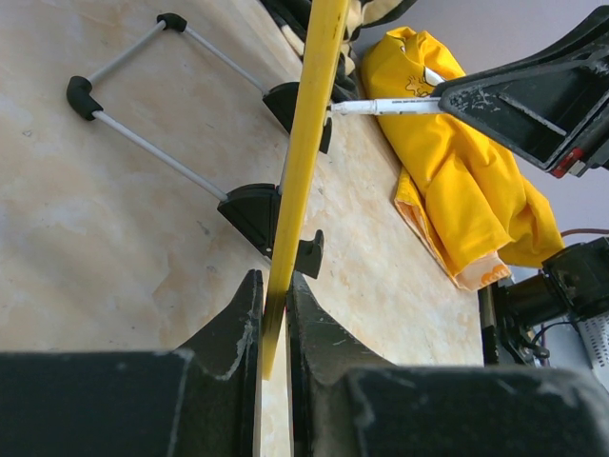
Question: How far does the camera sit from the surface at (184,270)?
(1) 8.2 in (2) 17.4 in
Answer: 1

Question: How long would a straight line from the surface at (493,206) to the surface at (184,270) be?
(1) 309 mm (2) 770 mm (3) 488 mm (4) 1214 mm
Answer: 3

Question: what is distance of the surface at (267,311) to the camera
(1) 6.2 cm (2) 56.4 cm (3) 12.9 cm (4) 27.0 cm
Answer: 3

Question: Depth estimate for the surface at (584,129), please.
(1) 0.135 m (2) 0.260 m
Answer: 2

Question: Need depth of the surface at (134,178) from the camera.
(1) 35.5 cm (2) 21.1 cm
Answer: 2

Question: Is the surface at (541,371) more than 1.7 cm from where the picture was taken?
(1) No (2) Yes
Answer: 2

